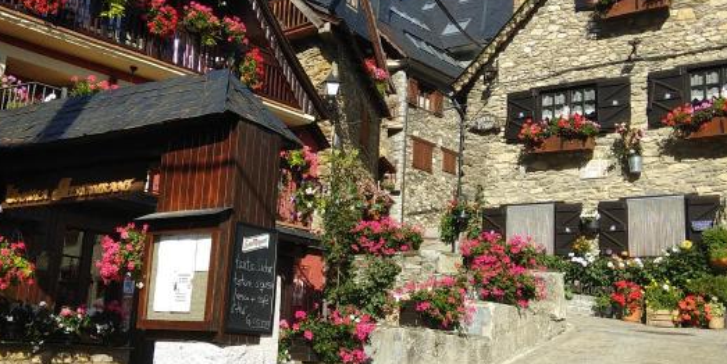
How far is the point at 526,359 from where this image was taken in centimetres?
1135

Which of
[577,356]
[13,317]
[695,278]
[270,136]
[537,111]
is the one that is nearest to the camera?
[270,136]

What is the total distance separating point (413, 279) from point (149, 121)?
679cm

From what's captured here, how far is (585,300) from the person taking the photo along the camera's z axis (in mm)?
16694

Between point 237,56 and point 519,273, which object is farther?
point 237,56

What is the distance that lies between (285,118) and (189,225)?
9643mm

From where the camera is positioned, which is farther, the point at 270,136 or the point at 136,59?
the point at 136,59

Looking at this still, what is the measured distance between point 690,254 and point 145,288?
1280 centimetres

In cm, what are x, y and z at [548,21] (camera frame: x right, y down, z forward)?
(443, -386, 1997)

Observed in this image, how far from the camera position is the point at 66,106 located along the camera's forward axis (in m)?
7.95

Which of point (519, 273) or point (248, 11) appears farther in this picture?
point (248, 11)

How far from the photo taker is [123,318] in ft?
36.0

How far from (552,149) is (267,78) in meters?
7.02

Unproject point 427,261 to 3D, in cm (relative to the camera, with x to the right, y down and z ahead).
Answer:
(96, 121, 1257)

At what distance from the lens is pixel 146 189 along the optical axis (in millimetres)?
6842

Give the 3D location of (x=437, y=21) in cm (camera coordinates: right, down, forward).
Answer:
(308, -674, 3476)

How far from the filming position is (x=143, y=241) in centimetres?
680

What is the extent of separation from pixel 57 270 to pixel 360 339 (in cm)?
478

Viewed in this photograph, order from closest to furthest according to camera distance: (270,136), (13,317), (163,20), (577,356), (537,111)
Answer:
(270,136) < (13,317) < (577,356) < (163,20) < (537,111)

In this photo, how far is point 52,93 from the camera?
41.2 ft

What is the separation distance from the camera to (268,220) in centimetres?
663

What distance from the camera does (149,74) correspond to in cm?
1360

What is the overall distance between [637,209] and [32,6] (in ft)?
40.8
